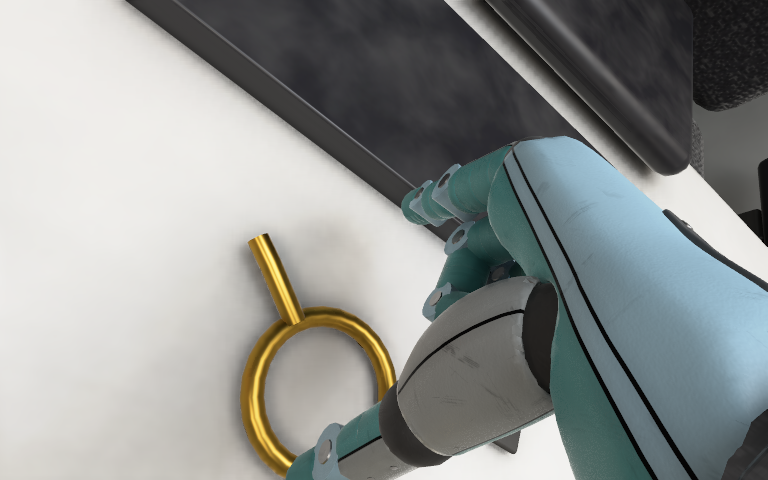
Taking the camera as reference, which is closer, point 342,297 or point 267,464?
point 267,464

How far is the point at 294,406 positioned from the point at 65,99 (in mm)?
160

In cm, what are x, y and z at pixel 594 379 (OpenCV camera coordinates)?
(3.2, 2.1, 7.7)

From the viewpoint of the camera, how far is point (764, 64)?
0.97 m

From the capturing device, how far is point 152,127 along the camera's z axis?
0.730 feet

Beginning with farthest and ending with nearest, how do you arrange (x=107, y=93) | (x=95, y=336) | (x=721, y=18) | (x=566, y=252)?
1. (x=721, y=18)
2. (x=107, y=93)
3. (x=95, y=336)
4. (x=566, y=252)

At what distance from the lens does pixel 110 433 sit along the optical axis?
181mm

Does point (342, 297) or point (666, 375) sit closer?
point (666, 375)

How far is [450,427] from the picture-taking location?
0.11 meters

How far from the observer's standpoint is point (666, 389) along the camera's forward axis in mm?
69

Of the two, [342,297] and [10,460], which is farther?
[342,297]

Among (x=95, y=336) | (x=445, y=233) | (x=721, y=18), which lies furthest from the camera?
(x=721, y=18)

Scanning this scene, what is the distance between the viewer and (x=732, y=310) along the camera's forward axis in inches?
2.84

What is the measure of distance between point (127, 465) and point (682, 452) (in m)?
0.18

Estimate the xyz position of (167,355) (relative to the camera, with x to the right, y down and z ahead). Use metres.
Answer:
(-0.086, 0.046, 0.199)

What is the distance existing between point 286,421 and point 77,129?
149mm

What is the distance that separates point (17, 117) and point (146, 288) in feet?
0.27

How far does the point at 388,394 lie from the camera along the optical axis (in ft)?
0.42

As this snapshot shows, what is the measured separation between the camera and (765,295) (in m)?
0.08

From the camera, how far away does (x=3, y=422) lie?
0.17m

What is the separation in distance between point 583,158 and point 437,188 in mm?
72

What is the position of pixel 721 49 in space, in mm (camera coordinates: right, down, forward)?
(658, -371, 978)
